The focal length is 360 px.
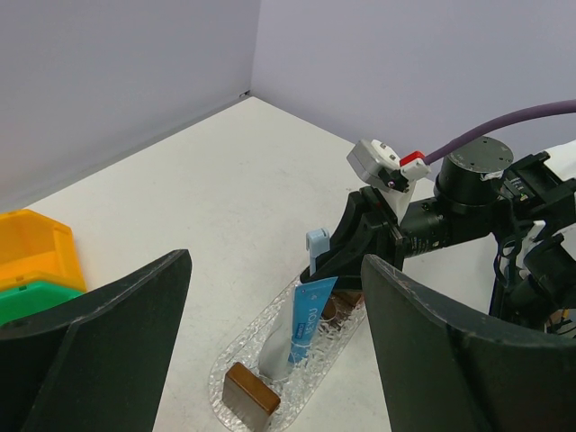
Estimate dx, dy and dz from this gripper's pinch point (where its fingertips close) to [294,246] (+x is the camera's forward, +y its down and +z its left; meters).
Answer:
(0.454, 0.027, -0.020)

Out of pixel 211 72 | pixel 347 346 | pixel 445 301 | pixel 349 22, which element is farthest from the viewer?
pixel 211 72

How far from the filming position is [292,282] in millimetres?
547

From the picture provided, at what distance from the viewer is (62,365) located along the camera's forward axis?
6.7 cm

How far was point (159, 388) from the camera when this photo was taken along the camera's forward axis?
0.118 metres

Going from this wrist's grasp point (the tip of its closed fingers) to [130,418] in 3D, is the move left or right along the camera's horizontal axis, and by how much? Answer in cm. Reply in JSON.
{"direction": "left", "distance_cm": 3.8}

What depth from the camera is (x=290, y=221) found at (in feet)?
2.110

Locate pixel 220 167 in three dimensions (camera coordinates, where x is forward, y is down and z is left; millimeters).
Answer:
(716, -106, 132)

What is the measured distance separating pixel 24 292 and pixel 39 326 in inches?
15.08

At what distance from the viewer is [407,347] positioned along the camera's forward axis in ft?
0.302

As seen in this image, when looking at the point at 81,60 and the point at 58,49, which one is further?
the point at 81,60

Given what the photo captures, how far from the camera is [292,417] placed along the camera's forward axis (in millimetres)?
408

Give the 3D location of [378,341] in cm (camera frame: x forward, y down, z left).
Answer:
(12.1, 4.2, -3.2)

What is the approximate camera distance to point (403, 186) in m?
0.301

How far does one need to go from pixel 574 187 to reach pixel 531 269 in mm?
238

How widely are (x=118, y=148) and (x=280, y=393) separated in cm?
56.5

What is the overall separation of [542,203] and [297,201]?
1.365 ft

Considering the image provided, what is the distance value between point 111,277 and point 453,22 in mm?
756

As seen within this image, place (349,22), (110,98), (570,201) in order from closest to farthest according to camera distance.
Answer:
1. (570,201)
2. (110,98)
3. (349,22)

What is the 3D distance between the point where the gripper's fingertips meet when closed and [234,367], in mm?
252

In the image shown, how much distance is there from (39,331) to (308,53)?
35.99 inches

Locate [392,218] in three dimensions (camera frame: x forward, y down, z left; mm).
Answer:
(332, -2, -100)

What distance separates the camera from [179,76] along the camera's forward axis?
0.756 meters

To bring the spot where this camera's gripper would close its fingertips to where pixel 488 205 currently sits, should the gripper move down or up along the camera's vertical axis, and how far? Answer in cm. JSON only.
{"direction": "up", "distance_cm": 3.1}

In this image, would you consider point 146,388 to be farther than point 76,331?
Yes

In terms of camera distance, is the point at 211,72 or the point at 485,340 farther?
the point at 211,72

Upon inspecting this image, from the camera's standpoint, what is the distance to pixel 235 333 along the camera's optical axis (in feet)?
1.543
